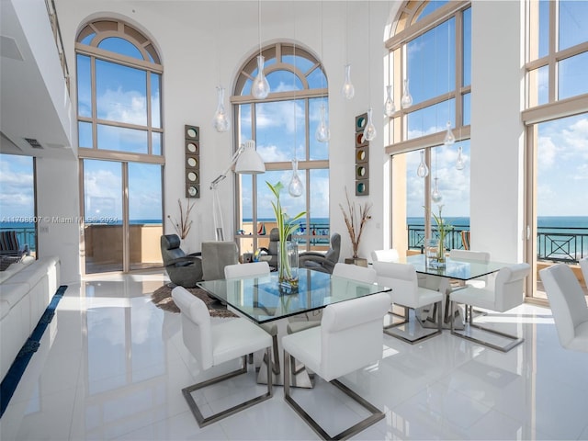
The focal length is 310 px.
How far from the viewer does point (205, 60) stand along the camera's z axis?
795cm

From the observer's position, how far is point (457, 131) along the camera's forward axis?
17.1 ft

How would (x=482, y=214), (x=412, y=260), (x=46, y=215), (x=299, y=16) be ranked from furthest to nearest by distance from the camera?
(x=299, y=16) > (x=46, y=215) > (x=482, y=214) > (x=412, y=260)

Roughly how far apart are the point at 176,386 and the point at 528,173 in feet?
16.9

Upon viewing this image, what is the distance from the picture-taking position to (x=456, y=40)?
5.32 meters

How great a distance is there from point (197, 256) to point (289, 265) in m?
3.79

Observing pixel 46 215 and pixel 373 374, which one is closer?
pixel 373 374

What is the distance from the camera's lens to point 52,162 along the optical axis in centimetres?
605

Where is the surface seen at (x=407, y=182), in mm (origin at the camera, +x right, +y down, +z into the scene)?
(2462, -827, 6652)

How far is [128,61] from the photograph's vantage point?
7055 millimetres

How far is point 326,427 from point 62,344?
2937mm

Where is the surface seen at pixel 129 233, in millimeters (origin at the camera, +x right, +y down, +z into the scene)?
(-3863, 312, 7180)

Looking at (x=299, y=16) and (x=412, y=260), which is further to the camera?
(x=299, y=16)

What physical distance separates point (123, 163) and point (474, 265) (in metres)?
7.21

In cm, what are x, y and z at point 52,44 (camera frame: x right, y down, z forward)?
(-274, -200, 348)

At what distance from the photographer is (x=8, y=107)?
3.42 metres

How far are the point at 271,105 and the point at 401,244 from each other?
4836mm

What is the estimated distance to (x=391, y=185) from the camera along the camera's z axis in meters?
6.69

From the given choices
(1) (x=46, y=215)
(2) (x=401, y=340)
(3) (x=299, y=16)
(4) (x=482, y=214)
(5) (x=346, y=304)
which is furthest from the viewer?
(3) (x=299, y=16)

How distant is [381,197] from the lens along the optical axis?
660cm

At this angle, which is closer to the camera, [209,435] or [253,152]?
[209,435]

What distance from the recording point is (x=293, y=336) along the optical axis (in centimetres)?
222

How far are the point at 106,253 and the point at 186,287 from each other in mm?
3034
